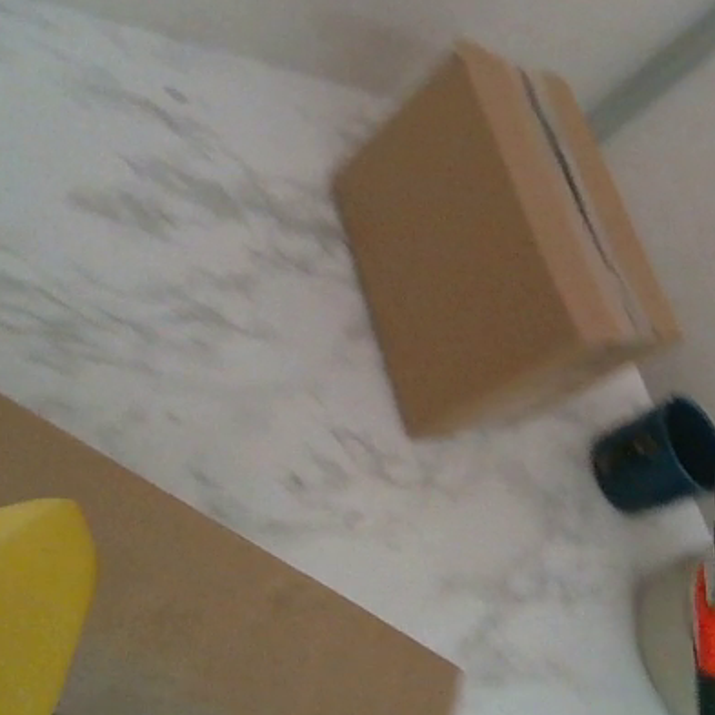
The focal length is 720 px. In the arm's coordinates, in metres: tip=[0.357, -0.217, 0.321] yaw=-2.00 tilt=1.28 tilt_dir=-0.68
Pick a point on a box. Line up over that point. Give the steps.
Box: pixel (508, 279)
Spot straight below the gripper: (100, 696)
Error right in the picture: about 0.184 m
Error up in the picture: about 0.268 m
Picture right, in the arm's axes = (cos(yaw), sin(yaw)) = (cos(-2.00), sin(-2.00)) = (-0.416, -0.909)
Picture up, in the arm's axes = (-sin(yaw), cos(yaw)) = (0.909, -0.416)
Move = error right * picture right + error up * picture up = 0.184 * (-0.416, -0.909) + 0.268 * (0.909, -0.416) = (0.167, -0.279) m
Target = tip + move = (0.357, -0.217) + (0.167, -0.279) = (0.524, -0.496) m
Length of the move = sqrt(0.167^2 + (-0.279)^2) = 0.325 m
Already lined up (within 0.02 m)? 0.325 >= 0.02, so no
